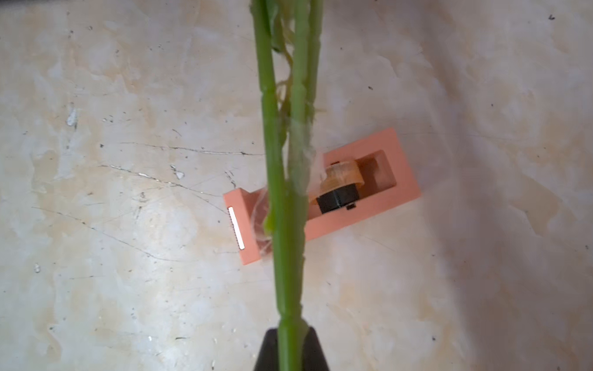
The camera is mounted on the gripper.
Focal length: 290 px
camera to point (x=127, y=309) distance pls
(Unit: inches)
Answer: 9.3 in.
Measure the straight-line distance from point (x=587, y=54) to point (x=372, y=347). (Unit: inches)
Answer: 10.8 in.
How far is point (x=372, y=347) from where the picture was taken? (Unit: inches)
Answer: 8.6 in.
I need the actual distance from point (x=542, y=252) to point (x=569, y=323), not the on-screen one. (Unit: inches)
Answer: 1.8 in.
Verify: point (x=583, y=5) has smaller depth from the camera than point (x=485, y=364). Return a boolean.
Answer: False
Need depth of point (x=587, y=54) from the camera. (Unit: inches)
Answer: 9.5 in.
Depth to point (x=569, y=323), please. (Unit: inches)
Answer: 8.3 in.
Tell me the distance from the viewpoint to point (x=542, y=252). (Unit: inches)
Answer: 8.7 in.
